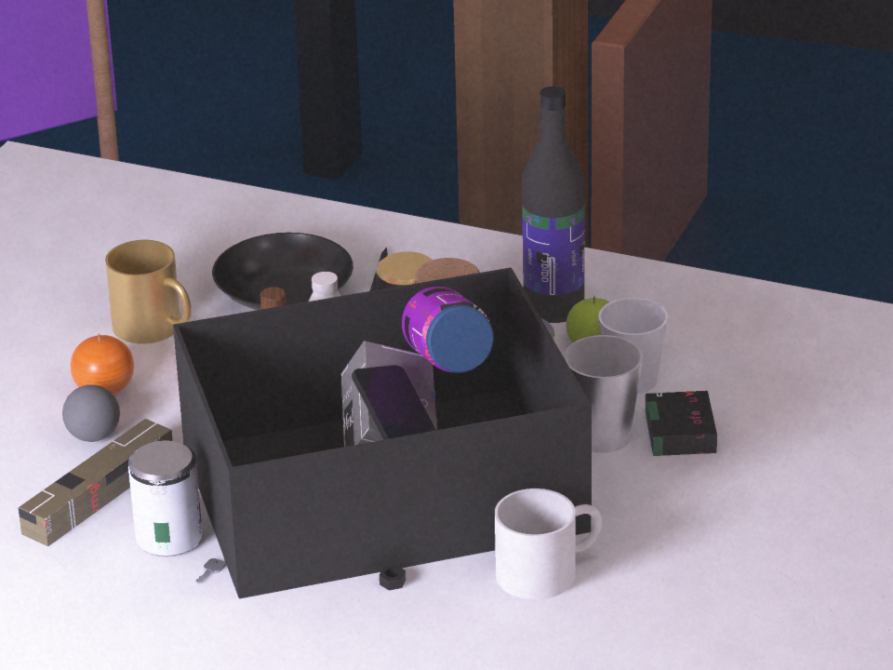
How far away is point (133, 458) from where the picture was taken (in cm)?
323.4

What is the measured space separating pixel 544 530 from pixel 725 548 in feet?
0.658

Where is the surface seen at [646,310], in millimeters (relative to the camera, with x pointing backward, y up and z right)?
(-3520, 29, 238)

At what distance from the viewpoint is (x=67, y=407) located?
3.426 meters

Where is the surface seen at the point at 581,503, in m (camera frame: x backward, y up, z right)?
(-3.259, -0.186, 0.149)

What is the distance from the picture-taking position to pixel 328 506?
3.166m

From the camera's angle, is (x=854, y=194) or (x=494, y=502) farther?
(x=854, y=194)

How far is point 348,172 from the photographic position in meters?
5.723

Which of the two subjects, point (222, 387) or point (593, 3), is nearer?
point (222, 387)

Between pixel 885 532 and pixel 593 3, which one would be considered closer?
pixel 885 532

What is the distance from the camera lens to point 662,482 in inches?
132.27

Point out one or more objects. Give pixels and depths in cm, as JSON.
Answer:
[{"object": "bottle", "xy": [553, 216], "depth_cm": 356.6}, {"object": "nut", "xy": [392, 577], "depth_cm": 320.1}]

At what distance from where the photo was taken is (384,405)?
3.278m

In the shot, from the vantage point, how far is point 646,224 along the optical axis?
5258mm

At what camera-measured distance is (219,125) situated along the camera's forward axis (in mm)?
5898

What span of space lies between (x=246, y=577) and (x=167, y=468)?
14.9cm

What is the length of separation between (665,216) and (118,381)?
6.680 ft

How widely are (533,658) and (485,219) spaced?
2059 mm
